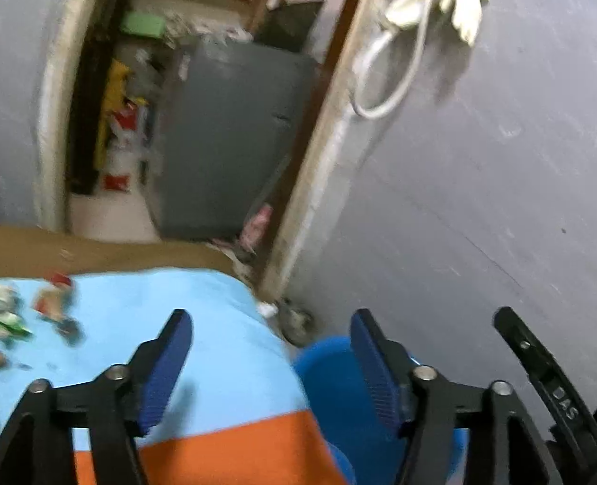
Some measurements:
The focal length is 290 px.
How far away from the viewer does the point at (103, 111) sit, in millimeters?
It's 1079 mm away.
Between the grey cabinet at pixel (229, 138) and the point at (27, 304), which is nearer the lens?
The nearer one is the point at (27, 304).
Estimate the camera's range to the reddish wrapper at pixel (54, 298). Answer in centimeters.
15.1 cm, roughly.
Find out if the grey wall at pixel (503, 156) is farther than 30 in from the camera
no
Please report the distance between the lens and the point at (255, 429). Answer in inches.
Roughly 5.7 in from the viewpoint.
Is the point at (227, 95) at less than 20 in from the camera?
no
